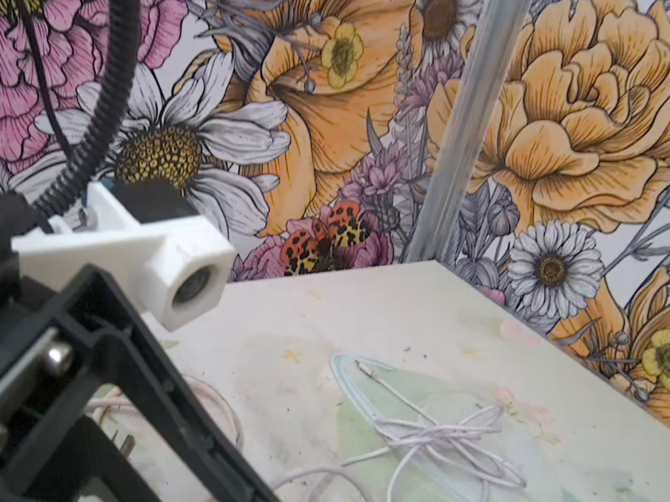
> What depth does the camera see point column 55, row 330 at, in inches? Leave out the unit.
3.8
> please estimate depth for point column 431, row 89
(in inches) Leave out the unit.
29.9
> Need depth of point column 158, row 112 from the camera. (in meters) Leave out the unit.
0.557
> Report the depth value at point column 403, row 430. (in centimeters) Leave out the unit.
45.7
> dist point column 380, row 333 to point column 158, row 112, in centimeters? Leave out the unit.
34.6
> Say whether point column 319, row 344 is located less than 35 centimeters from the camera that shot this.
Nope.
